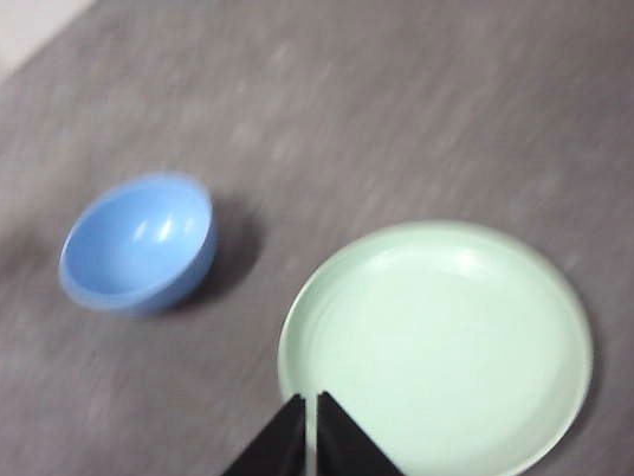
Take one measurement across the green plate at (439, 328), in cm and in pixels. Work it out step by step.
True size ≈ 19.8 cm
Opposite edges: (300, 294), (577, 409)
Apparent size = sqrt((577 - 300)^2 + (409 - 294)^2) = 300 px
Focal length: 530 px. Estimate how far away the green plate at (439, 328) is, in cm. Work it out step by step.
Distance = focal length * true size / apparent size = 530 * 19.8 / 300 = 35.0 cm
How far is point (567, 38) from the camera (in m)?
0.53
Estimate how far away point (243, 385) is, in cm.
40.4
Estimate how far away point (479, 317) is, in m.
0.38
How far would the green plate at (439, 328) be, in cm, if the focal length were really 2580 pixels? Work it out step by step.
Distance = focal length * true size / apparent size = 2580 * 19.8 / 300 = 170.3 cm
